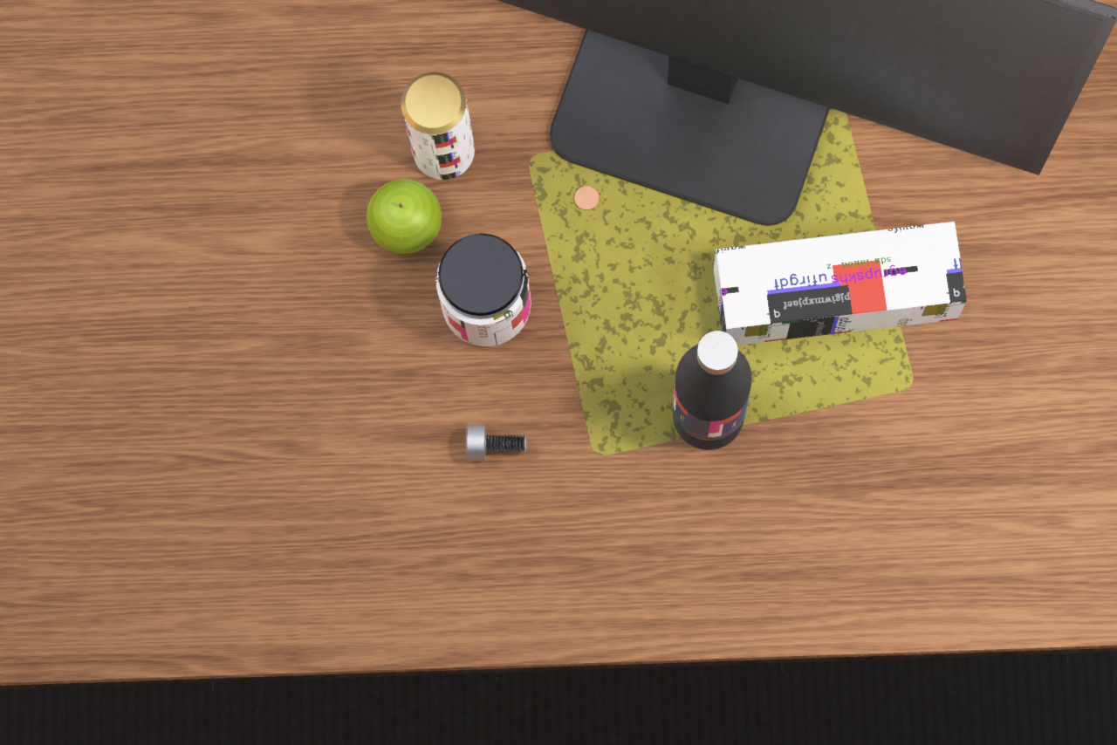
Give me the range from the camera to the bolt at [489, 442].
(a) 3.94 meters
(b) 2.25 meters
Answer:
b
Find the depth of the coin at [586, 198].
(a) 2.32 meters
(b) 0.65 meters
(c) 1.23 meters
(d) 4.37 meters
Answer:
a
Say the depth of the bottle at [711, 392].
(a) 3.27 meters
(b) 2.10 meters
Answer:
b
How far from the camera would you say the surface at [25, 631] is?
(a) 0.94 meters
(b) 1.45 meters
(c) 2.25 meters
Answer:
c
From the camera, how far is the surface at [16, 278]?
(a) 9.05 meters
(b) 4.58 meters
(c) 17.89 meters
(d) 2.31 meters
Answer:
d
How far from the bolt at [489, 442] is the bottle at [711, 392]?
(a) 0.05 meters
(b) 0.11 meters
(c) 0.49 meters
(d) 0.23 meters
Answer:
d
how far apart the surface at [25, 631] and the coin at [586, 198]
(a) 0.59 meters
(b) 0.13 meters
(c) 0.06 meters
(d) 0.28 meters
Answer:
a
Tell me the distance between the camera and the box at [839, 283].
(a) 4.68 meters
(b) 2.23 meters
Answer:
b
